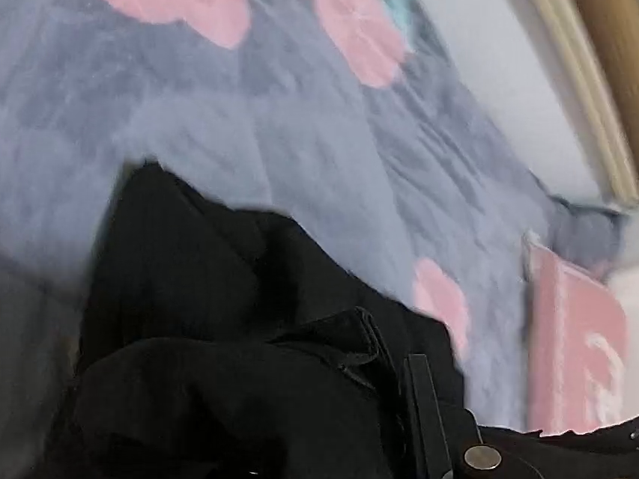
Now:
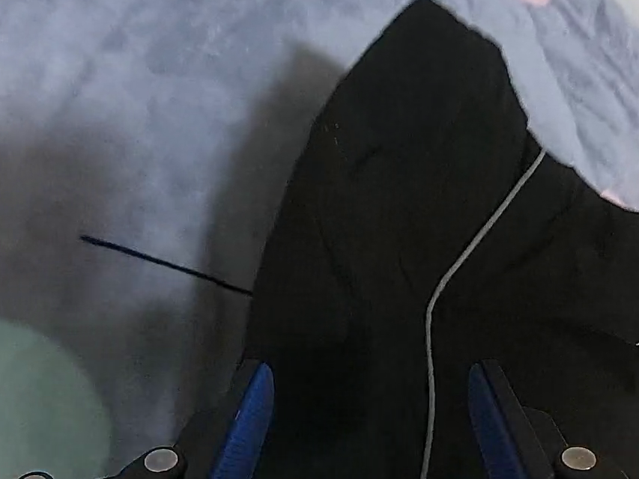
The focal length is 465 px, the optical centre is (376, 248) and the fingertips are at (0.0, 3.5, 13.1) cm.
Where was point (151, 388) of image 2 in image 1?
out of view
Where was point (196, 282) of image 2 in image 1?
[29, 283]
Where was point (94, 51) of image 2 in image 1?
out of view
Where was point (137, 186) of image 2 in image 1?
out of view
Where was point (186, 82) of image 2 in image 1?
[42, 134]
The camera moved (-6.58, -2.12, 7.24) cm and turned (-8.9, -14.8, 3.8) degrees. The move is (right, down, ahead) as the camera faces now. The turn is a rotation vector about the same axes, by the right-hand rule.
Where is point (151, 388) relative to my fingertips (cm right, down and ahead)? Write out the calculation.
In image 1: out of view, so can't triangulate
Estimated depth ≈ 17.5 cm
Right of the camera ≈ -9.6 cm
Down from the camera ≈ 6.0 cm
From the fingertips = (right, down, depth) - fingertips = (-9.6, 6.0, 17.5) - (0.0, 3.5, 13.1) = (-9.6, 2.5, 4.4) cm
Between the fingers? no
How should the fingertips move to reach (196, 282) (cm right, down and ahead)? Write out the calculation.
In image 1: (29, 283)
Lens distortion: too large to triangulate
Estimated depth ≈ 19.8 cm
Right of the camera ≈ -8.1 cm
Down from the camera ≈ 1.5 cm
From the fingertips = (right, down, depth) - fingertips = (-8.1, 1.5, 19.8) - (0.0, 3.5, 13.1) = (-8.1, -2.0, 6.7) cm
Between the fingers? no
